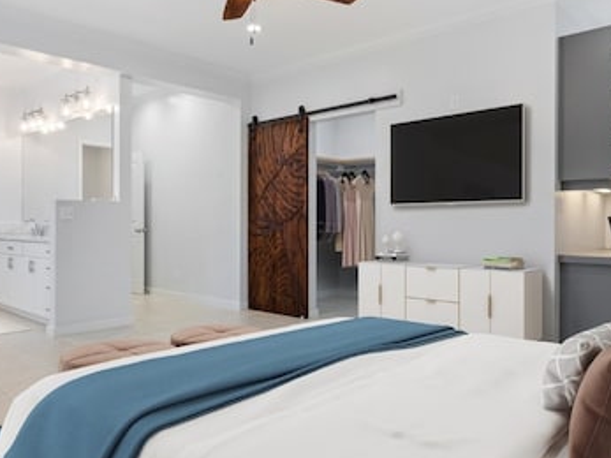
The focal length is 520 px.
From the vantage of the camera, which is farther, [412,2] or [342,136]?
[342,136]

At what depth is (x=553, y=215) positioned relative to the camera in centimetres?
392

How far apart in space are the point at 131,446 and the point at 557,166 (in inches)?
148

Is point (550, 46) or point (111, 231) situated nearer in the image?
point (550, 46)

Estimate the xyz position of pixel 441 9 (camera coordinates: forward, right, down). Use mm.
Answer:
(4179, 1079, -1757)

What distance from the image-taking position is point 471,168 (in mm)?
4301

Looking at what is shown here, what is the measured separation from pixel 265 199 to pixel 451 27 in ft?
8.78

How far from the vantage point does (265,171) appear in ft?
19.5

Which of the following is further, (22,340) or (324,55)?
(324,55)

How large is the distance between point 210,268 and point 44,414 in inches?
200

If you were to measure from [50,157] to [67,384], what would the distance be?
5861mm

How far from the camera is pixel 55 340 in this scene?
14.0 feet

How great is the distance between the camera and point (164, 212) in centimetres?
705

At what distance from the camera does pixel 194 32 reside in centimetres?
463

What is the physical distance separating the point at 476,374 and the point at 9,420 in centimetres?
145

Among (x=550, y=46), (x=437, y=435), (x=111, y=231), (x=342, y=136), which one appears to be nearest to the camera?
(x=437, y=435)

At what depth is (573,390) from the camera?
4.07 ft

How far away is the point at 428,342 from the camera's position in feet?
7.07

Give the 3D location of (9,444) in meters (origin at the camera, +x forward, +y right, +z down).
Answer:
(1.49, -0.88, 0.64)

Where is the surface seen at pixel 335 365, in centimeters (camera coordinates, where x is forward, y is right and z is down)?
(169, 9, 44)

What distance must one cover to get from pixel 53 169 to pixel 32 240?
183cm

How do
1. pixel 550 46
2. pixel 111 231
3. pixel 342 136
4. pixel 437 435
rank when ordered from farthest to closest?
pixel 342 136 > pixel 111 231 > pixel 550 46 > pixel 437 435

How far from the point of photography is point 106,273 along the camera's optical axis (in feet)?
16.1
